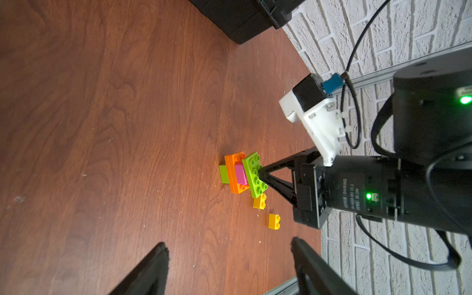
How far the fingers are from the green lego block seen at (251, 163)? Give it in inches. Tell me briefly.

Distance is 7.1 inches.

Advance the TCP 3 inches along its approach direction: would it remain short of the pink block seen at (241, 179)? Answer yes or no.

yes

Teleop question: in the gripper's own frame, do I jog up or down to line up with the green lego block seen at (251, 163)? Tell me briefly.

Move down.

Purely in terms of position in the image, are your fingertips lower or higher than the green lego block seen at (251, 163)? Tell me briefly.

The fingertips are lower in the image.

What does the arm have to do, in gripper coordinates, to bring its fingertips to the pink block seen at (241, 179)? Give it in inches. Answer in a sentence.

The gripper should go 0.6 inches right, 3.1 inches down and 6.6 inches forward.

